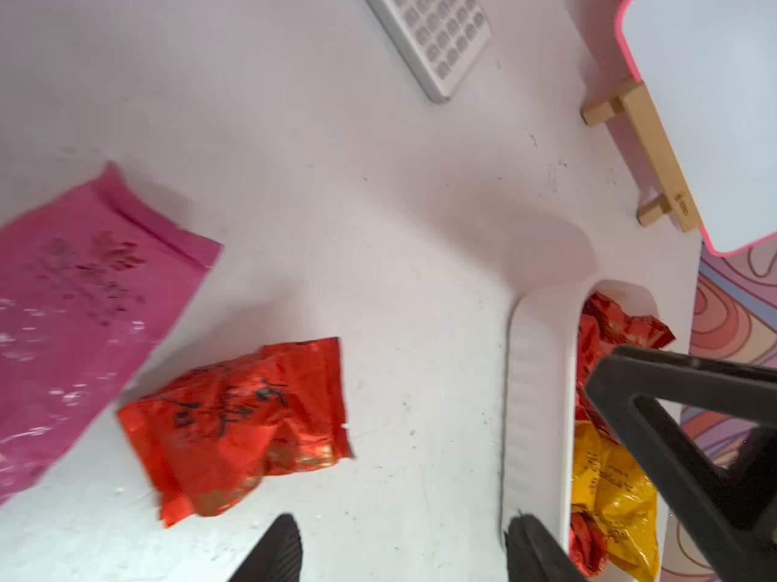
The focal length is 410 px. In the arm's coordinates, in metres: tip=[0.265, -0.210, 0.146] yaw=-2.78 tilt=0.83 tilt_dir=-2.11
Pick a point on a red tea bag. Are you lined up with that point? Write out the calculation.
Red tea bag: at (237, 426)
Going straight down, the gripper lands at: (252, 440)
Offset right in the image ≈ -0.006 m
Offset up in the image ≈ 0.007 m
Image right, in the arm's axes = (cos(yaw), sin(yaw)) = (cos(-2.78), sin(-2.78)) = (-0.935, -0.354)
Image up, in the arm's axes = (-sin(yaw), cos(yaw)) = (0.354, -0.935)
Move = offset right × image right + offset up × image up = -0.006 × (-0.935, -0.354) + 0.007 × (0.354, -0.935) = (0.008, -0.004) m
Target = tip + move = (0.265, -0.210) + (0.008, -0.004) = (0.273, -0.214) m
Distance to move = √(0.008² + (-0.004)²) = 0.009 m
Lined up (within 0.02 m)? 0.009 < 0.02, so yes
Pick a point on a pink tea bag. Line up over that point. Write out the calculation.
Pink tea bag: at (1, 366)
Going straight down, the gripper lands at: (252, 440)
Offset right in the image ≈ -0.076 m
Offset up in the image ≈ 0.034 m
Image right, in the arm's axes = (cos(yaw), sin(yaw)) = (cos(-2.78), sin(-2.78)) = (-0.935, -0.354)
Image up, in the arm's axes = (-sin(yaw), cos(yaw)) = (0.354, -0.935)
Move = offset right × image right + offset up × image up = -0.076 × (-0.935, -0.354) + 0.034 × (0.354, -0.935) = (0.083, -0.005) m
Target = tip + move = (0.265, -0.210) + (0.083, -0.005) = (0.348, -0.215) m
Distance to move = √(0.083² + (-0.005)²) = 0.083 m
Lined up to begin with (within 0.02 m)? 0.083 ≥ 0.02, so no
